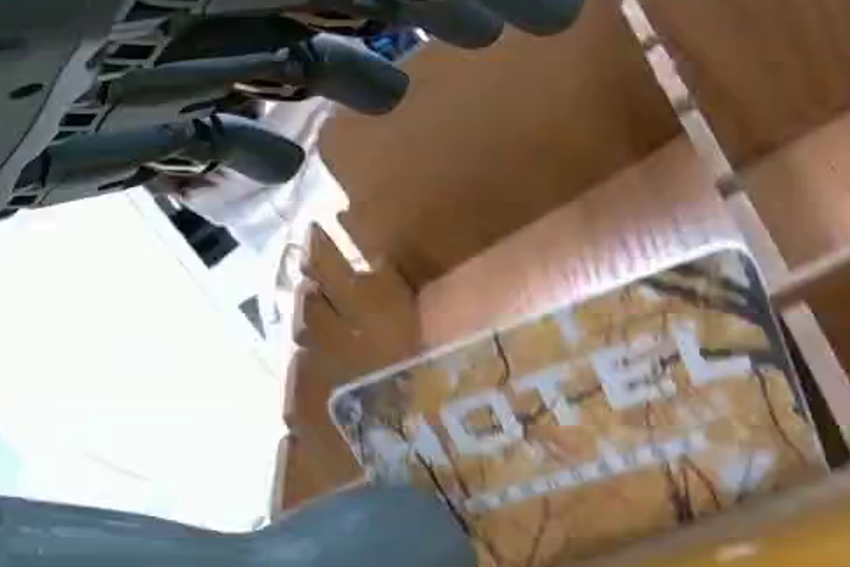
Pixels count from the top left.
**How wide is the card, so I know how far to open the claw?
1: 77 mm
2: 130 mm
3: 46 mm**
3

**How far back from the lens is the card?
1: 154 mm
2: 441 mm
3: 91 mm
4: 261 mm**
3

